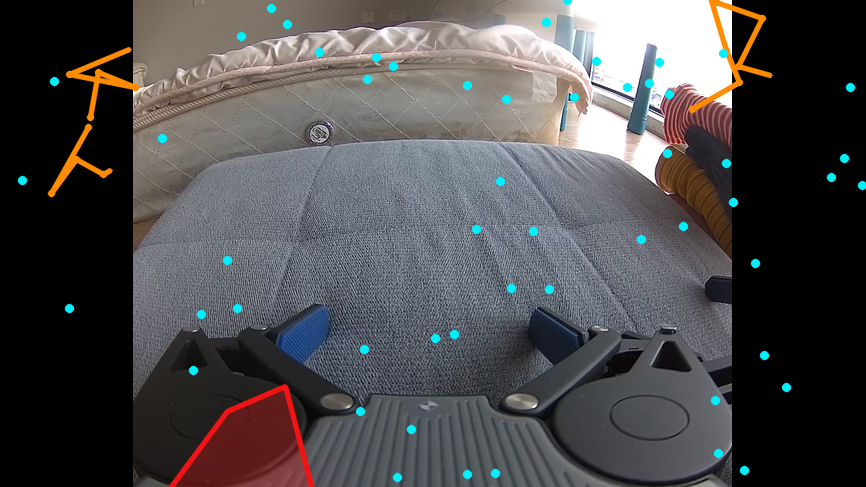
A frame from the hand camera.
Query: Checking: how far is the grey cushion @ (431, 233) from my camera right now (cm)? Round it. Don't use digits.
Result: Twenty centimetres
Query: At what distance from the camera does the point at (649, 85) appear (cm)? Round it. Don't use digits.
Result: Seventy-five centimetres
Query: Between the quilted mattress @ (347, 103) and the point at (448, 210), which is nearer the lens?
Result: The point at (448, 210)
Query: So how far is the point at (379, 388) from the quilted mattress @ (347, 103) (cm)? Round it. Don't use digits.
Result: Forty-two centimetres
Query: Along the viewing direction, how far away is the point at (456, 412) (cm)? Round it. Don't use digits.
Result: Six centimetres
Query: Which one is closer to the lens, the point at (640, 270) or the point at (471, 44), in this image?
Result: The point at (640, 270)
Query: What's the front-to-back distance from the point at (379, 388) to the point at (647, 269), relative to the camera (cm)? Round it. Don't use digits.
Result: Six centimetres
